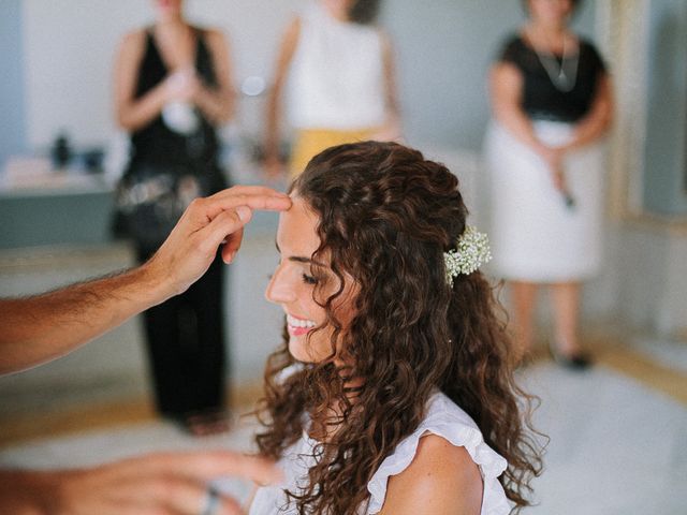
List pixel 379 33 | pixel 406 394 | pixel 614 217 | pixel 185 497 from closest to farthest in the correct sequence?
pixel 185 497 < pixel 406 394 < pixel 379 33 < pixel 614 217

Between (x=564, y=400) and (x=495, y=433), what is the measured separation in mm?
2444

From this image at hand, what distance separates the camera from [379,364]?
1553 millimetres

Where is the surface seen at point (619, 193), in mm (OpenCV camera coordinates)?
(1626, -376, 5074)

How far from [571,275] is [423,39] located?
1418 millimetres

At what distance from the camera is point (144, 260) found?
364 centimetres

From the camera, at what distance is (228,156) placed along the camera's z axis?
12.8ft

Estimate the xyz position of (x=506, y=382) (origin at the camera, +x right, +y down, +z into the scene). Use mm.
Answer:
(323, 249, 1716)

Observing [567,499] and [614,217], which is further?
[614,217]

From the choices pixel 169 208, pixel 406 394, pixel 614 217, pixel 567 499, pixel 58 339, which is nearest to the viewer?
pixel 58 339

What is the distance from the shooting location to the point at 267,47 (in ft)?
13.2

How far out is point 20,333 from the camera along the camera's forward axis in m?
1.23

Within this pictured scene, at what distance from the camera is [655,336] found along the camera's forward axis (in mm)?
5004

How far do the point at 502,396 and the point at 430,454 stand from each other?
0.32 m

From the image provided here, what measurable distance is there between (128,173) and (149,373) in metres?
0.94

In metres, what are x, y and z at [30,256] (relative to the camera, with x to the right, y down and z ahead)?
(-1.38, 0.00, 3.81)

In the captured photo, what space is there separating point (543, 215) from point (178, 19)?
78.1 inches

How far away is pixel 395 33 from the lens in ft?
14.0

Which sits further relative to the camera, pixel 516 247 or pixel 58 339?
pixel 516 247

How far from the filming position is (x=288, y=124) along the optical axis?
407 cm

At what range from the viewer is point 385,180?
5.02 feet

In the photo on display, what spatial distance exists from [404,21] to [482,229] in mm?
1139

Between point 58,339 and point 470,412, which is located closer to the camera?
point 58,339
